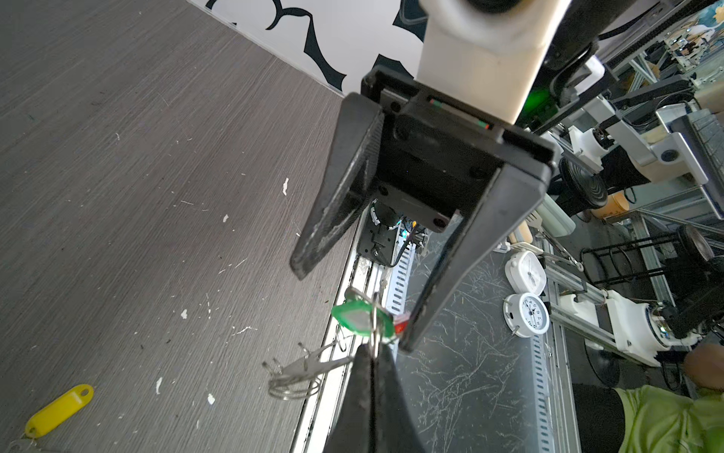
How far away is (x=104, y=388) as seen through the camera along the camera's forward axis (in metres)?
0.28

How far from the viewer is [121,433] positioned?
0.905 feet

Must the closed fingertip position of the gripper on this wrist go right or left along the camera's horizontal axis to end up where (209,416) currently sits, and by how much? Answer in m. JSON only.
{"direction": "left", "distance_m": 0.198}

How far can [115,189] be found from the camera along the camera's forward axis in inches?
13.98

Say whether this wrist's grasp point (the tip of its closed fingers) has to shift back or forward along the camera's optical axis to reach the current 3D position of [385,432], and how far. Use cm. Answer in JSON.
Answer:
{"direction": "back", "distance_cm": 3.6}

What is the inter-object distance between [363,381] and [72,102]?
22.34 inches

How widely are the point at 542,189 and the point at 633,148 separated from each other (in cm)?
67.8

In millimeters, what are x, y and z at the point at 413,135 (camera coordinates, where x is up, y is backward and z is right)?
(37, -123, 21)

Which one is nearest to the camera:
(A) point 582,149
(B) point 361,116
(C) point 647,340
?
(B) point 361,116

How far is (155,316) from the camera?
32.3 cm

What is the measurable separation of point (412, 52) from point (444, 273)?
59.4 cm

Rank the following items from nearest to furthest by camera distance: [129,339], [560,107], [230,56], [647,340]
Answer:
1. [560,107]
2. [129,339]
3. [230,56]
4. [647,340]

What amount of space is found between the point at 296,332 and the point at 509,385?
0.43 metres

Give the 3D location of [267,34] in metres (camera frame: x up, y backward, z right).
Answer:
(0.413, -0.615, -0.253)

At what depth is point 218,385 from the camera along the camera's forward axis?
0.32 meters

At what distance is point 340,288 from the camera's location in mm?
438

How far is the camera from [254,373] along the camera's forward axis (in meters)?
0.34

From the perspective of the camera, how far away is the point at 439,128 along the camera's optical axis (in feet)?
0.38

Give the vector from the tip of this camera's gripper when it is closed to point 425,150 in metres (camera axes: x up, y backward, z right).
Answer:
(0.082, -0.032, 0.027)

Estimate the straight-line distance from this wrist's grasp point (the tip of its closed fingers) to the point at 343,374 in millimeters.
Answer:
346

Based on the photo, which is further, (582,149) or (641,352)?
(582,149)

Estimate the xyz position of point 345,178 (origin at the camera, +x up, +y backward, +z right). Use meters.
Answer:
(0.015, -0.109, -0.011)

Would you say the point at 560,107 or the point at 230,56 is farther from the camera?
the point at 230,56

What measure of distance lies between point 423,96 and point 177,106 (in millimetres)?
496

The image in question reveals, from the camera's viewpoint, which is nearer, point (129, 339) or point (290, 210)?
point (129, 339)

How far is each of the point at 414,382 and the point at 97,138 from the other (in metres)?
0.60

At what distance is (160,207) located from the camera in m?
0.37
